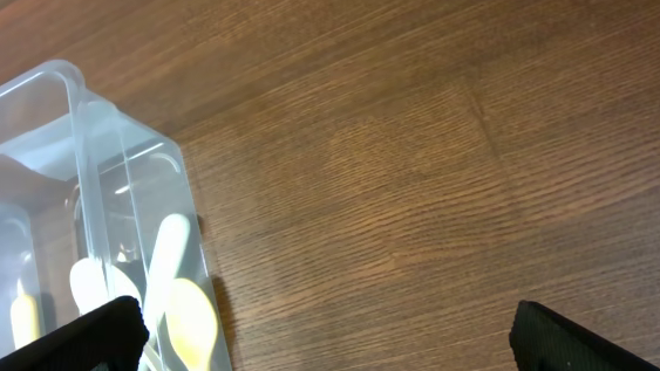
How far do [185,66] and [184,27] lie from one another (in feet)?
0.120

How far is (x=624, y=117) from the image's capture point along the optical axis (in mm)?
206

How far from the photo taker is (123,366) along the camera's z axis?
8.7cm

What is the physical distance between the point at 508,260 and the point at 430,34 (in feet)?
0.488

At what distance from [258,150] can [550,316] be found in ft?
0.699

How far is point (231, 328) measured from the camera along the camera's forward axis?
24.2cm

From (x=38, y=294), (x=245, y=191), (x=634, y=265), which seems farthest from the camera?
(x=38, y=294)

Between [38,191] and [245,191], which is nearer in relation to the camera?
[245,191]

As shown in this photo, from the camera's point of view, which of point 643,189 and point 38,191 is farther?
point 38,191

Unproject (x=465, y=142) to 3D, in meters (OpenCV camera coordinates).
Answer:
(0.081, -0.026, 0.227)

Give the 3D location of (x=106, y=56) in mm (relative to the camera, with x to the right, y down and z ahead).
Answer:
(-195, -112, 325)

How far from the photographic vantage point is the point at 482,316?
20.6 centimetres

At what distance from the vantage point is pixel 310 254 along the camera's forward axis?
238 mm

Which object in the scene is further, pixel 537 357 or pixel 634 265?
pixel 634 265

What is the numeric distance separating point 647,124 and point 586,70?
4.3 centimetres

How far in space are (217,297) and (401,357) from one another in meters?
0.121

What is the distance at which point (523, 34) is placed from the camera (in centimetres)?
23.1

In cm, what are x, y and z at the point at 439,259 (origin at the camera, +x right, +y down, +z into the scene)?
(6.2, 4.2, 21.7)

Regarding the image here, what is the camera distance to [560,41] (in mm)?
224

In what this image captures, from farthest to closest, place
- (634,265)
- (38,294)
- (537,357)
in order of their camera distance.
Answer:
(38,294)
(634,265)
(537,357)

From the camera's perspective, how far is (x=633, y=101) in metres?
0.207

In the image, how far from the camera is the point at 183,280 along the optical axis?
240 millimetres

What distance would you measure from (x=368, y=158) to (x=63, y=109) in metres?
0.185
